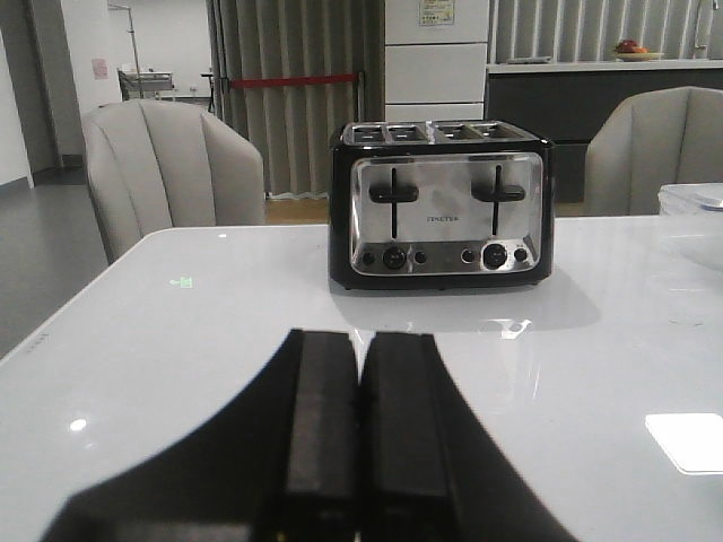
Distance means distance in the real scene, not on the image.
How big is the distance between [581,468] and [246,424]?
0.357 meters

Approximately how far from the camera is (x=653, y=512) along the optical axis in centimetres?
33.7

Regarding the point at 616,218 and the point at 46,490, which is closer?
the point at 46,490

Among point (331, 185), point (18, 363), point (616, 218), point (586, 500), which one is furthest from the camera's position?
point (616, 218)

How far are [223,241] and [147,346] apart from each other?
1.094 ft

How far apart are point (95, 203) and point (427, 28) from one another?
2.260m

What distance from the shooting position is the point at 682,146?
1.605m

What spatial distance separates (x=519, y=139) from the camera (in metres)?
0.615

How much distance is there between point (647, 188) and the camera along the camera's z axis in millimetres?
1646

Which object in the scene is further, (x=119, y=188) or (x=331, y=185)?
(x=119, y=188)

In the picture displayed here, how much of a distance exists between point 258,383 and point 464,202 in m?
0.546

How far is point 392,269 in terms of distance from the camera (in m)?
0.638

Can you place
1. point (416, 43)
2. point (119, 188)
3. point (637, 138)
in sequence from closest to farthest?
point (119, 188) < point (637, 138) < point (416, 43)

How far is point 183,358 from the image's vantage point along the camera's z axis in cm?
52.6

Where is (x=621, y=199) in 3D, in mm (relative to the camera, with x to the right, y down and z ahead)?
(771, -139, 1658)

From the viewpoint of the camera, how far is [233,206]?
1671 millimetres

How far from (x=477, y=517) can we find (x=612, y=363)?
48.4 centimetres

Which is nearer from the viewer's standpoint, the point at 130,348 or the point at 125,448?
the point at 125,448

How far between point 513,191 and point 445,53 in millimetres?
2747

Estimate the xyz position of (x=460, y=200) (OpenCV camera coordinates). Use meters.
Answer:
(0.109, -0.051, 0.619)

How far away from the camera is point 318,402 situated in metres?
0.092

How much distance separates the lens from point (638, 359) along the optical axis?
19.69 inches

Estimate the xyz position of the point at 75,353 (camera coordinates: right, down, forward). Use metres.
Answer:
(-0.278, 0.105, 0.541)
